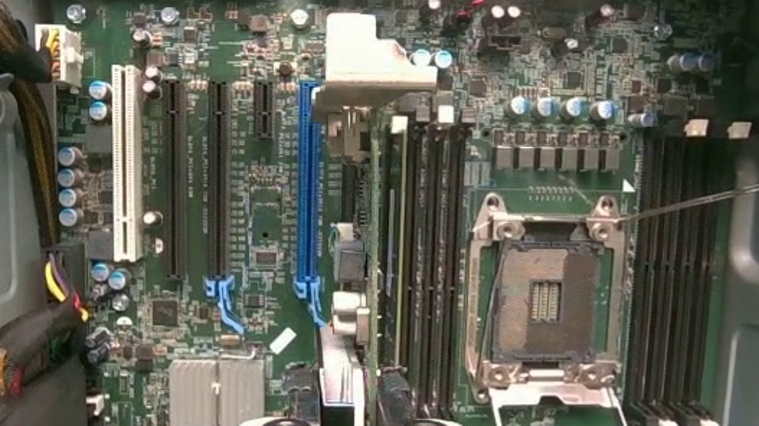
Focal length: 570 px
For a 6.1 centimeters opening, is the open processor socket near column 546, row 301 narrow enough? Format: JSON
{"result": false}
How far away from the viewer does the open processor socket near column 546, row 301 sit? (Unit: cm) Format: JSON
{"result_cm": 27.3}
